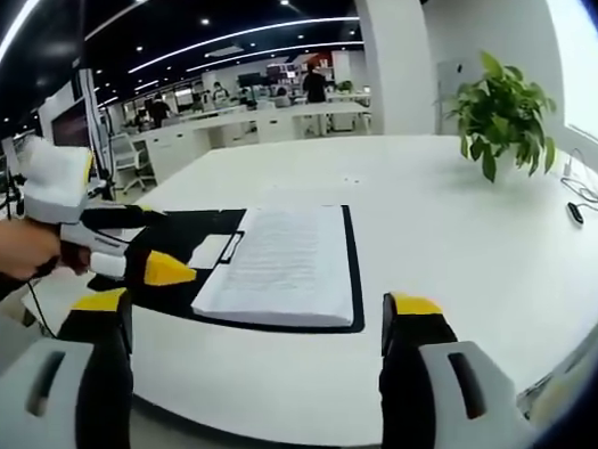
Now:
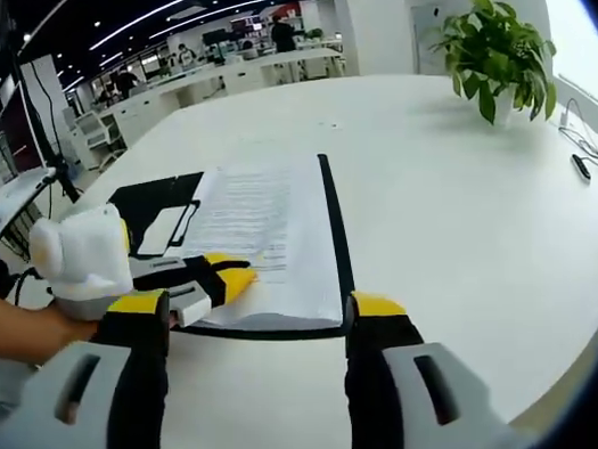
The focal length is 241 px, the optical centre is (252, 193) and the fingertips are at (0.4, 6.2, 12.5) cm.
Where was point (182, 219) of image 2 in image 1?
[229, 244]
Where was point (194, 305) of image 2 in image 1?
[241, 307]
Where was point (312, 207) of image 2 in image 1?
[334, 244]
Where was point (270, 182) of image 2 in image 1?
[301, 223]
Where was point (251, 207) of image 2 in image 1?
[284, 241]
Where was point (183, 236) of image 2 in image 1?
[231, 257]
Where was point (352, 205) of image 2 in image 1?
[365, 245]
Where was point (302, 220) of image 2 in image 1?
[327, 253]
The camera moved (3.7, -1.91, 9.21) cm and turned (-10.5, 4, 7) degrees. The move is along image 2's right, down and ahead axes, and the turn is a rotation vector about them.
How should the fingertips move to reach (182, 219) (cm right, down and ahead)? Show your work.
In image 1: (229, 244)
Lens distortion: small
Corrected for the turn = (229, 244) rotated by (10.5, -4, -7) degrees = (216, 203)
Disparity in x = 216 − 182 = 34 px
Pixels from centre = 216 − 252 = -36 px
Depth = (focal length × move right − pixels from centre × move ahead) ÷ disparity = (241 × 3.7 − (-36) × 9.21) ÷ 34 = (891.7 − (-331.56)) ÷ 34 = 1223.26 ÷ 34 = 36.0 cm
Right of the camera ≈ -10.7 cm
Down from the camera ≈ 4.0 cm
Offset = (right, down, depth) − fingertips = (-10.7, 4.0, 36.0) − (0.4, 6.2, 12.5) = (-11.1, -2.2, 23.5) cm
If I closed now, would that point be between the fingertips? no
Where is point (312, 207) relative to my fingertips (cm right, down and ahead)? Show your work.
In image 1: (334, 244)
Lens distortion: too large to triangulate
Estimated depth ≈ 30.0 cm
Right of the camera ≈ 7.7 cm
Down from the camera ≈ 1.9 cm
Offset = (right, down, depth) − fingertips = (7.7, 1.9, 30.0) − (0.4, 6.2, 12.5) = (7.3, -4.3, 17.5) cm
If I closed now, would that point be between the fingertips? no
